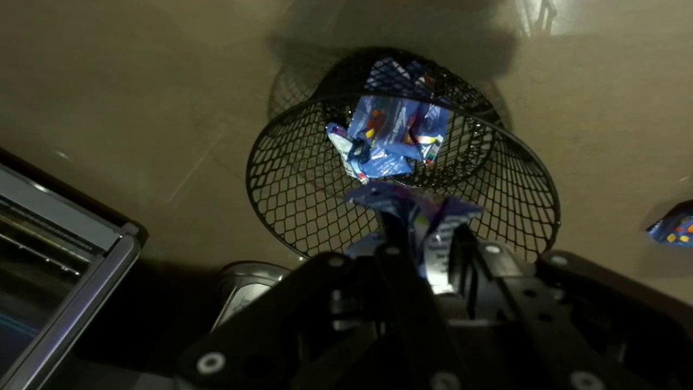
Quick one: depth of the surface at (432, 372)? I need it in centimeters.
The surface at (432, 372) sits about 7.1 cm away.
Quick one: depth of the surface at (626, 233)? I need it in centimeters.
The surface at (626, 233) sits about 35.0 cm away.
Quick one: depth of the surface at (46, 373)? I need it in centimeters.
The surface at (46, 373) sits about 38.3 cm away.
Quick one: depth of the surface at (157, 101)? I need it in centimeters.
The surface at (157, 101) sits about 36.7 cm away.
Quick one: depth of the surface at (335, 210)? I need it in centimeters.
The surface at (335, 210) sits about 40.8 cm away.
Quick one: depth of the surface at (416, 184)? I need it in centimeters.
The surface at (416, 184) sits about 35.2 cm away.
